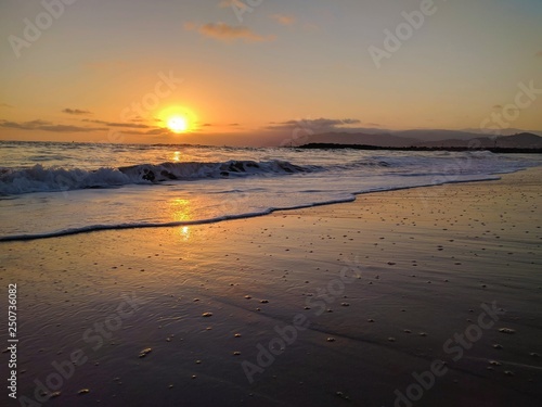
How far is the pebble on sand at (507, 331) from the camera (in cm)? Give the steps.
Edge pixels: (498, 329), (515, 332)
Actual span: about 15.5 cm
Span in the image = sqrt((515 - 498)^2 + (332 - 329)^2) = 17 px
Focal length: about 400 px
Depth = focal length * actual span / span in the image = 400 * 15.5 / 17 = 364.7 cm
